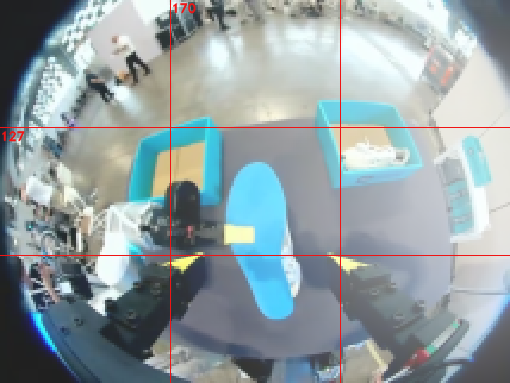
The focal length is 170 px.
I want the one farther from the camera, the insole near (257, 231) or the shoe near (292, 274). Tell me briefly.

That would be the shoe.

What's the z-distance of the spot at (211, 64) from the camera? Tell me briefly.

Its depth is about 215.9 cm.

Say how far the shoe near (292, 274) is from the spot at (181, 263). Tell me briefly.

Close to 41.5 cm.

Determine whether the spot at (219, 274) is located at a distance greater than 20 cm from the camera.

yes

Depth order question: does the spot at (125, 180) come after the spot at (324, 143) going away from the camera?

yes

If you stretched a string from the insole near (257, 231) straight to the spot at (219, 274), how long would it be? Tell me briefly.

It's about 41.5 cm.

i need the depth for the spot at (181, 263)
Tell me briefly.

That's 8.3 cm.

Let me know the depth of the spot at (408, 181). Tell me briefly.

The camera is 53.7 cm from the spot at (408, 181).

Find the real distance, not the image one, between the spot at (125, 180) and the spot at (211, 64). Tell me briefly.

Just about 233.4 cm.

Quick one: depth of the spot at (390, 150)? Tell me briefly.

The camera is 46.4 cm from the spot at (390, 150).

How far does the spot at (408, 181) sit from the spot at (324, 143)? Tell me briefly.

Best guess: 42.9 cm.

